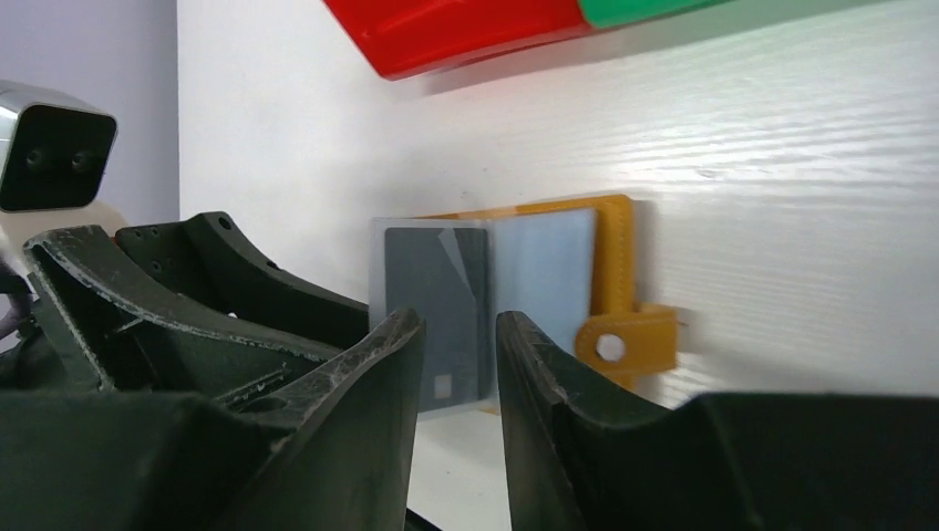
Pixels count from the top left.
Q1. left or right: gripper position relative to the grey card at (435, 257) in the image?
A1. right

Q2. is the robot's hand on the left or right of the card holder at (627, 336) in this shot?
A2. left

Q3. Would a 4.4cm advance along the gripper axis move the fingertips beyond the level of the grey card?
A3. No.

